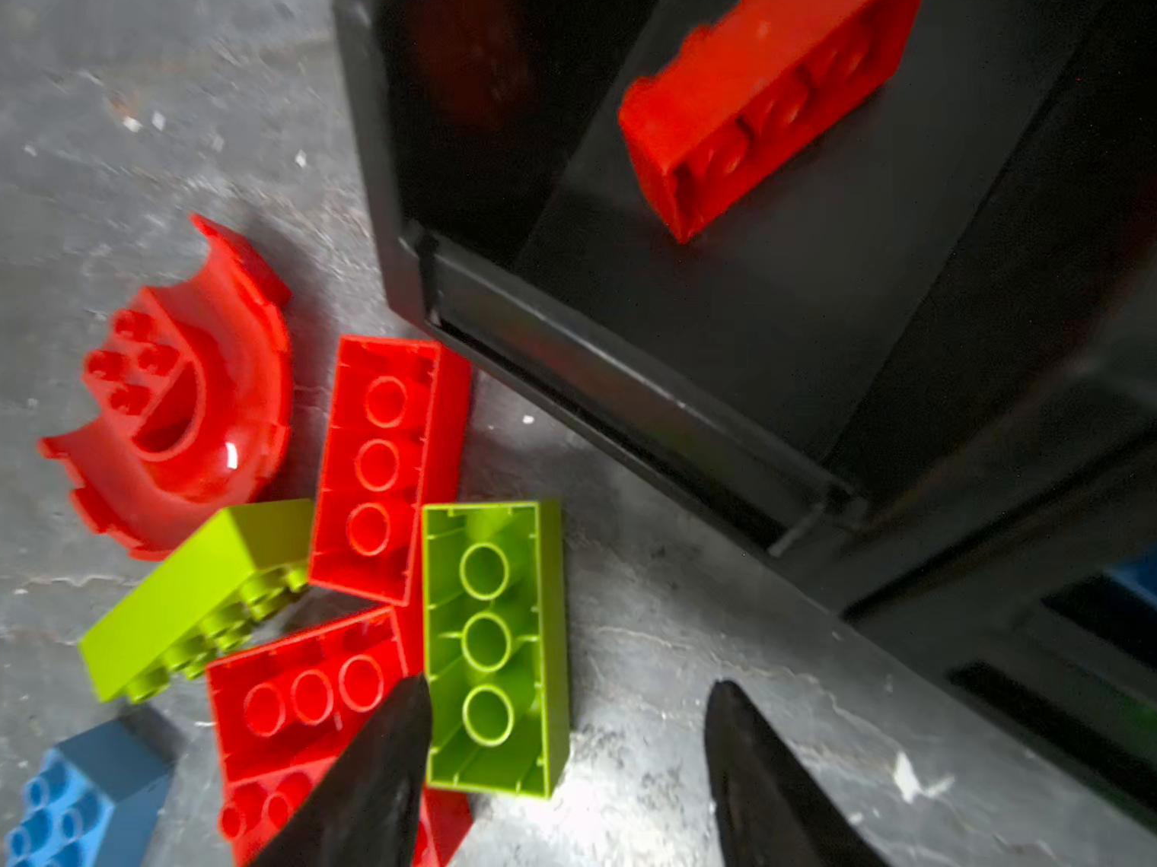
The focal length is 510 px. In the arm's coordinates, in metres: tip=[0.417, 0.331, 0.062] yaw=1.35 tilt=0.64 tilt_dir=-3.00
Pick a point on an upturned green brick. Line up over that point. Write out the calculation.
Upturned green brick: pixel (495, 640)
Spot straight below the gripper: (609, 631)
Gap right in the image ~ -0.025 m
Gap up in the image ~ 0.001 m
Image right, in the arm's axes = (cos(yaw), sin(yaw)) = (cos(1.35), sin(1.35)) = (0.219, 0.976)
Image up, in the arm's axes = (-sin(yaw), cos(yaw)) = (-0.976, 0.219)
Move = gap right * image right + gap up * image up = -0.025 * (0.219, 0.976) + 0.001 * (-0.976, 0.219) = (-0.006, -0.024) m
New position = tip + move = (0.417, 0.331) + (-0.006, -0.024) = (0.411, 0.307) m
Length of the move = sqrt((-0.006)**2 + (-0.024)**2) = 0.025 m
Lined up to begin with (within 0.02 m)? 0.025 >= 0.02, so no
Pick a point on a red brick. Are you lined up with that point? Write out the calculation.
Red brick: pixel (762, 89)
Spot straight below the gripper: (609, 631)
Gap right in the image ~ 0.041 m
Gap up in the image ~ 0.113 m
Image right, in the arm's axes = (cos(yaw), sin(yaw)) = (cos(1.35), sin(1.35)) = (0.219, 0.976)
Image up, in the arm's axes = (-sin(yaw), cos(yaw)) = (-0.976, 0.219)
Move = gap right * image right + gap up * image up = 0.041 * (0.219, 0.976) + 0.113 * (-0.976, 0.219) = (-0.101, 0.065) m
New position = tip + move = (0.417, 0.331) + (-0.101, 0.065) = (0.316, 0.396) m
Length of the move = sqrt((-0.101)**2 + 0.065**2) = 0.120 m
Lined up (within 0.02 m)? 0.120 >= 0.02, so no
